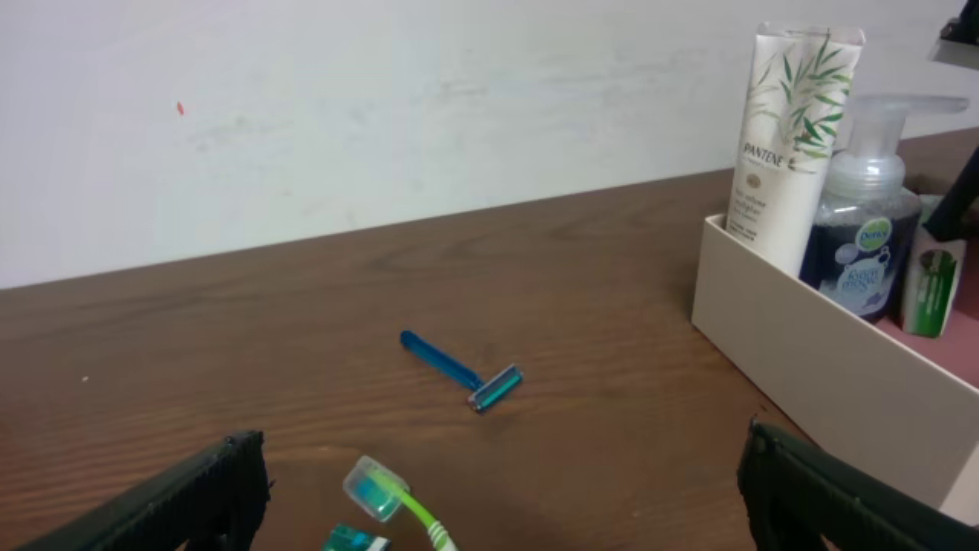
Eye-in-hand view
### Give the straight-line distance between the blue razor and the tool tip. (Unit: millimetres)
243 millimetres

### am i left of the white shampoo tube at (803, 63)
Reply YES or NO.
YES

### What advance is still needed to bring the fingertips level with the white shampoo tube, in millimetres?
215 millimetres

